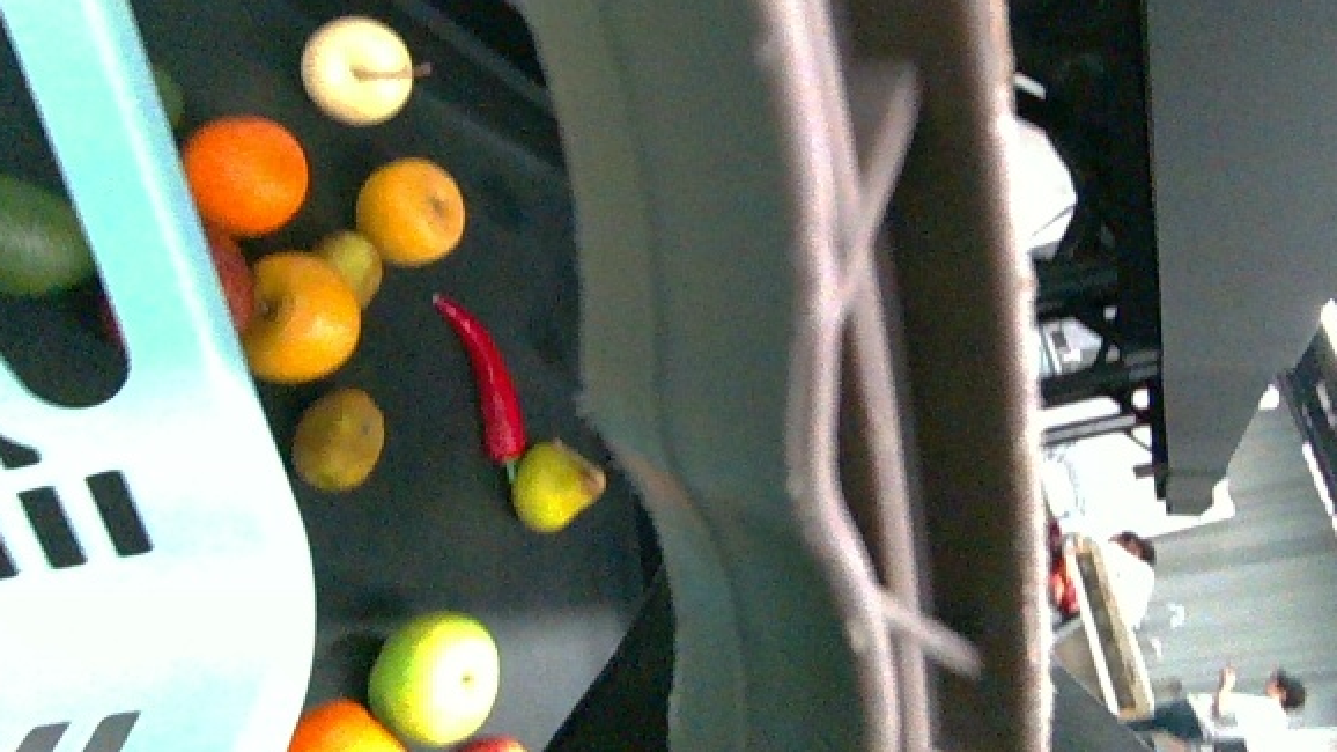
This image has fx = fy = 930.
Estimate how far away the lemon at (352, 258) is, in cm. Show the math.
Physical size: about 4.8 cm
Endpoints: (331, 233), (378, 290)
Size in the image = sqrt((378 - 331)^2 + (290 - 233)^2) = 74 px
Distance = focal length * physical size / size in the image = 930 * 4.8 / 74 = 60.3 cm
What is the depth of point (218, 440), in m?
0.201
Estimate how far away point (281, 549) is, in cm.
21.3
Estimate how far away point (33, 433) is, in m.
0.209
